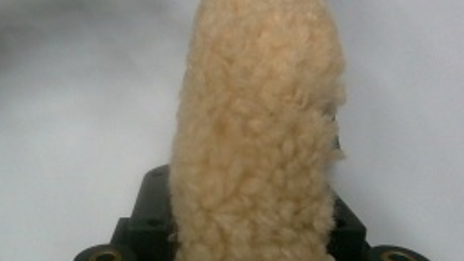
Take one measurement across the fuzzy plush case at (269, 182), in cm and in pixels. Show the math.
Real size ≈ 3.2 cm
Edge pixels: (169, 172), (329, 189)
Size in the image = √((329 − 169)² + (189 − 172)²) = 161 px
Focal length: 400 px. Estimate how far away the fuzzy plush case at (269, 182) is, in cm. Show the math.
Depth = focal length × real size / size in the image = 400 × 3.2 / 161 = 8.0 cm
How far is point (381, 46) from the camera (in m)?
0.244
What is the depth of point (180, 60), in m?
0.252
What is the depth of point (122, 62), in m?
0.256
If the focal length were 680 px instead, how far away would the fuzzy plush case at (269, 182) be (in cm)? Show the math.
Depth = focal length × real size / size in the image = 680 × 3.2 / 161 = 13.5 cm
